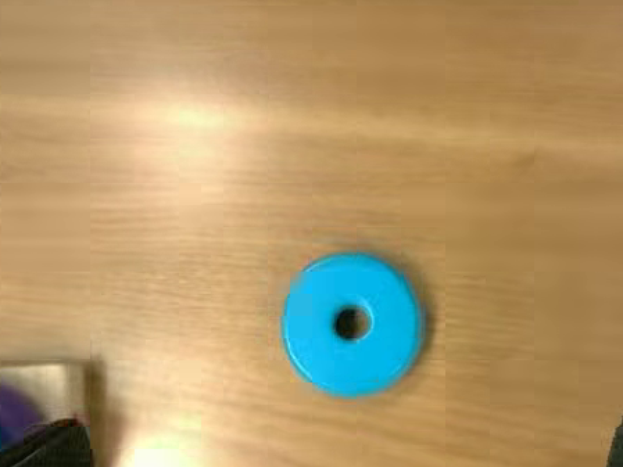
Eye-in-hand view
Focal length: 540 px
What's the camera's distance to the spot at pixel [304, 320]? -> 23.4 centimetres
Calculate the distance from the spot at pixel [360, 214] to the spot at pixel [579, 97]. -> 12.1 centimetres
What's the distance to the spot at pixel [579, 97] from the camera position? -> 25.5 centimetres
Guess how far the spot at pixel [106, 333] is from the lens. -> 26.6 centimetres
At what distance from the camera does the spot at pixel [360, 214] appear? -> 25.9 centimetres
